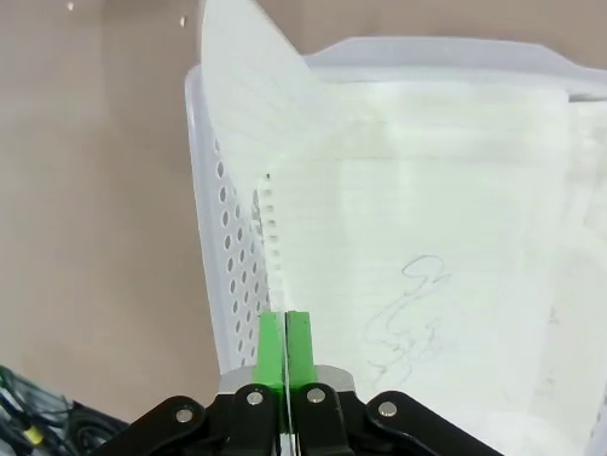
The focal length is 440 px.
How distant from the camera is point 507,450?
0.246 m

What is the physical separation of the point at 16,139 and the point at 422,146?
33.5 cm

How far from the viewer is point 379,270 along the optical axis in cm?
22.3

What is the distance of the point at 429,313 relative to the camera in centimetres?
22.3

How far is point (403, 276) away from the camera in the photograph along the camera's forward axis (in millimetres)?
220

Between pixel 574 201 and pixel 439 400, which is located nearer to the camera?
pixel 574 201

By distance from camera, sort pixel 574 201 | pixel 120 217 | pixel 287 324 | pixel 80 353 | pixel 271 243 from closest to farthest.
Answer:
1. pixel 287 324
2. pixel 574 201
3. pixel 271 243
4. pixel 120 217
5. pixel 80 353

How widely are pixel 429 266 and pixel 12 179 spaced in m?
0.357

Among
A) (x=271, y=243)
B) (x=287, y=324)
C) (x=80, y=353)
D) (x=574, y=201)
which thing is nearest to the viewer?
(x=287, y=324)

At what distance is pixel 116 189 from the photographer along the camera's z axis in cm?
30.2

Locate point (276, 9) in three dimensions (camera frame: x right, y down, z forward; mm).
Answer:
(-16, -123, 227)

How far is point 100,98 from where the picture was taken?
0.924ft

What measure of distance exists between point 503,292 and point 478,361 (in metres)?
0.046

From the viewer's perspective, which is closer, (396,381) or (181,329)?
(396,381)

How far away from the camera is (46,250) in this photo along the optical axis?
0.351 m

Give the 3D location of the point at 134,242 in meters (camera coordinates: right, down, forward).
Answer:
(-0.125, 0.010, 0.311)

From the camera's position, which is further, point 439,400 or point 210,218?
point 439,400

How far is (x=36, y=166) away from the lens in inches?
12.70

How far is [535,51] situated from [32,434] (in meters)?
0.931

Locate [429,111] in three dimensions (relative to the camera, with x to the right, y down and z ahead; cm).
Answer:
(5.4, -5.1, 18.1)

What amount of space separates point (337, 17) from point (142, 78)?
0.438 feet

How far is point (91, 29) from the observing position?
0.873 feet

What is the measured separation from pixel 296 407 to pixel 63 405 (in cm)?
79.1
